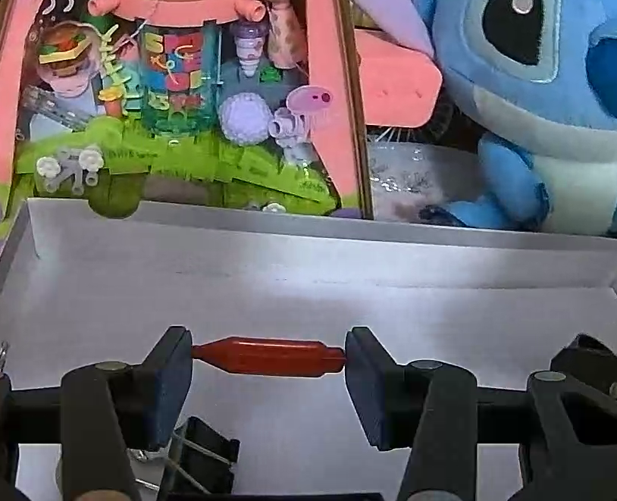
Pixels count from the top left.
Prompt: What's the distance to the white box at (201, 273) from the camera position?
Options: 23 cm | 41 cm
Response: 23 cm

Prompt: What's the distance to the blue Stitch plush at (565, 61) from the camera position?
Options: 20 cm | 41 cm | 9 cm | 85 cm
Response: 20 cm

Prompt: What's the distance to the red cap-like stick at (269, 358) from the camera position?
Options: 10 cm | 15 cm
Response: 15 cm

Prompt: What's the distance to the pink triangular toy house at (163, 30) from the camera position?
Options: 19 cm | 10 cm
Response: 19 cm

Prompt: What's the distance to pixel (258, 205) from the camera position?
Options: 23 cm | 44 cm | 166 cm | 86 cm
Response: 23 cm

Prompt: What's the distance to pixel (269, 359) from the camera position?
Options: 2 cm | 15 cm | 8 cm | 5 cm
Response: 15 cm

